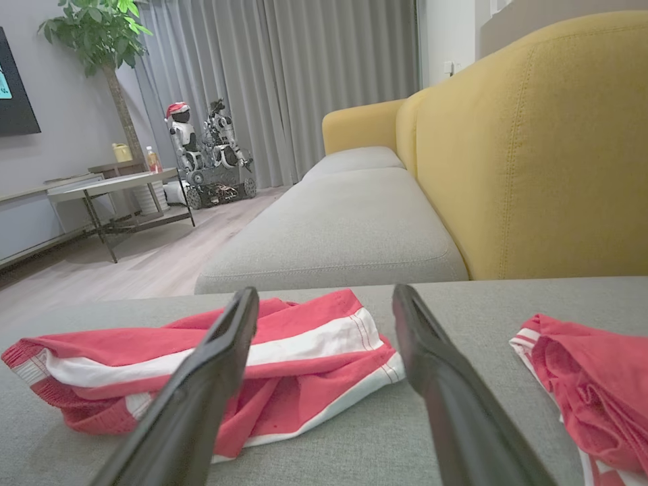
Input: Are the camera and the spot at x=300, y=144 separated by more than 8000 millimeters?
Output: nope
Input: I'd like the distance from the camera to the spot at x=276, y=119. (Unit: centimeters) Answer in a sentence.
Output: Along the camera's viewing axis, the spot at x=276, y=119 is 370.6 centimeters out.
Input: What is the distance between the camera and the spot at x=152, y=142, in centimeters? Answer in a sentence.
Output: In this image, the depth of the spot at x=152, y=142 is roughly 371.6 centimeters.
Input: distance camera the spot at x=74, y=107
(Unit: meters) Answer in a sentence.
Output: Seen from the camera, the spot at x=74, y=107 lies at a depth of 2.805 meters.
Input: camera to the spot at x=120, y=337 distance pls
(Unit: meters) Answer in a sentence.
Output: From the lens, the spot at x=120, y=337 is about 0.277 meters away.
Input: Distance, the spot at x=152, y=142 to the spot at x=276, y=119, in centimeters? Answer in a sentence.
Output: The vector from the spot at x=152, y=142 to the spot at x=276, y=119 has a length of 139.2 centimeters.
